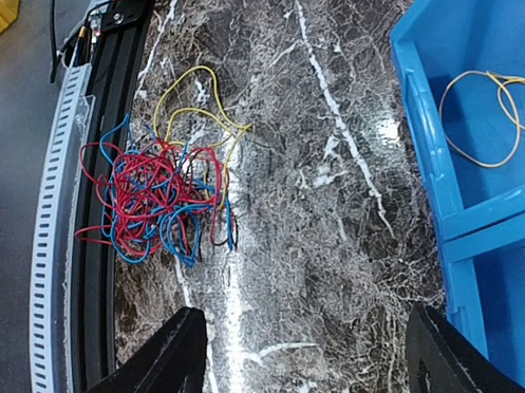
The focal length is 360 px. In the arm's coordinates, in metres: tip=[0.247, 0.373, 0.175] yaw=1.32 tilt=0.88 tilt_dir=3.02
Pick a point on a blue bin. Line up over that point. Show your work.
Blue bin: at (506, 16)
Going straight down, the gripper lands at: (344, 309)
Error right in the picture ≈ 0.134 m
Error up in the picture ≈ 0.184 m
Picture right, in the arm's axes = (cos(yaw), sin(yaw)) = (cos(1.32), sin(1.32)) = (0.248, 0.969)
Picture up, in the arm's axes = (-sin(yaw), cos(yaw)) = (-0.969, 0.248)
Move = error right * picture right + error up * picture up = 0.134 * (0.248, 0.969) + 0.184 * (-0.969, 0.248) = (-0.145, 0.175) m
Goal = tip + move = (0.247, 0.373) + (-0.145, 0.175) = (0.102, 0.548) m
Length of the move = sqrt((-0.145)^2 + 0.175^2) = 0.227 m
Already lined up (within 0.02 m)? 0.227 >= 0.02, so no
